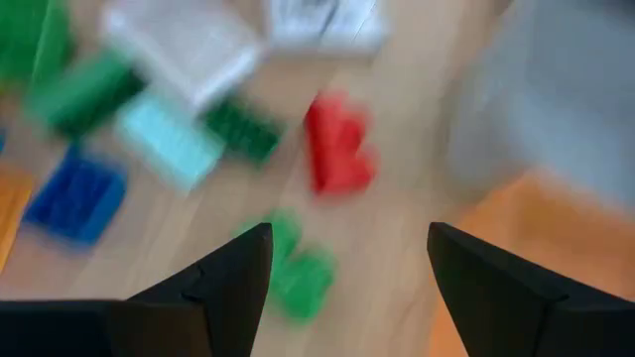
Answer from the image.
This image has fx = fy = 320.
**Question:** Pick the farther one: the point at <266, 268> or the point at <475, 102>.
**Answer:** point at <475, 102>

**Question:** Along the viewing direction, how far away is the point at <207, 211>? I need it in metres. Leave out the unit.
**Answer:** 0.206

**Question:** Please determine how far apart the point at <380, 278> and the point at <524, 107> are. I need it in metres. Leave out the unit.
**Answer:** 0.206

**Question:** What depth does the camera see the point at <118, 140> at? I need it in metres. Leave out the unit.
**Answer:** 0.208

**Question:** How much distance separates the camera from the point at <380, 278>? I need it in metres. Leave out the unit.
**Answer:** 0.215

